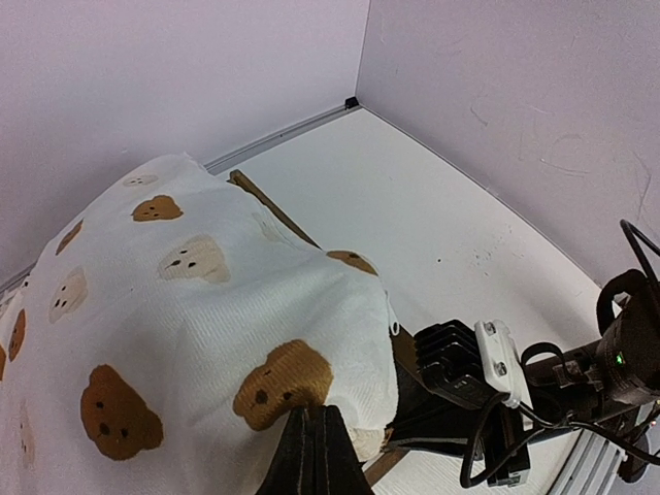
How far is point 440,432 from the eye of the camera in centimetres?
19.0

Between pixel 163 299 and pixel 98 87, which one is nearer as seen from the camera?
pixel 163 299

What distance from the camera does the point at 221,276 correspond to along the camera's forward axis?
176mm

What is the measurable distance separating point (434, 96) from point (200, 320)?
0.646 meters

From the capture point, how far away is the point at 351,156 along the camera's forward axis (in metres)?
0.649

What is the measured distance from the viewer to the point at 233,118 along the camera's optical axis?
59.4 centimetres

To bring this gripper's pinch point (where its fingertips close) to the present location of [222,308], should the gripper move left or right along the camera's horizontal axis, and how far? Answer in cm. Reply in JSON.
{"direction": "left", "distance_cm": 4.3}

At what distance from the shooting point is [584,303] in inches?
18.86

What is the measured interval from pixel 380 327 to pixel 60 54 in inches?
18.51

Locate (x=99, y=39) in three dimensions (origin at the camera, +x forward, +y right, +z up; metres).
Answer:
(0.334, -0.282, 0.258)

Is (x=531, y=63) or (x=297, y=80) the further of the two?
(x=297, y=80)

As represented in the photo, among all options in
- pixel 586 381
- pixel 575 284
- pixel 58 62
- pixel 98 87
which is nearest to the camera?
pixel 586 381

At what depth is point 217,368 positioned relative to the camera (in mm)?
127

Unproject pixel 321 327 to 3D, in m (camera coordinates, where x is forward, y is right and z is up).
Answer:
(0.131, 0.000, -0.033)

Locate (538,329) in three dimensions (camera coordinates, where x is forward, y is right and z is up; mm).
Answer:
(449, 331, -133)

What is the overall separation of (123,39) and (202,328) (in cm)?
42.8

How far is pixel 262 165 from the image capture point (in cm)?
61.7

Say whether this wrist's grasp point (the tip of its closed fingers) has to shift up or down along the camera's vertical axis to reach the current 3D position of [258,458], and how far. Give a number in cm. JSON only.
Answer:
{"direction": "down", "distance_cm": 2.1}

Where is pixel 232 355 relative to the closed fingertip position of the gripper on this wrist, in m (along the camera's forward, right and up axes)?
(0.036, -0.034, 0.008)

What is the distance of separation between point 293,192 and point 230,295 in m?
0.438

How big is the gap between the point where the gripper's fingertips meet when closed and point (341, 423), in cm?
1.6

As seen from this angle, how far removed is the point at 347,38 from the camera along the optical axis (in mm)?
643

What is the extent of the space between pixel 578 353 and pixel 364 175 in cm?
48.6

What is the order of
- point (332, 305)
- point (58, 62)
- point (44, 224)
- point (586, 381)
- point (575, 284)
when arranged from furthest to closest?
point (575, 284) > point (44, 224) > point (58, 62) > point (586, 381) > point (332, 305)

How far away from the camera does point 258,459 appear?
10.3 cm

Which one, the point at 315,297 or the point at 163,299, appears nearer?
the point at 315,297

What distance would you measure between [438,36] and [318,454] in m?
0.677
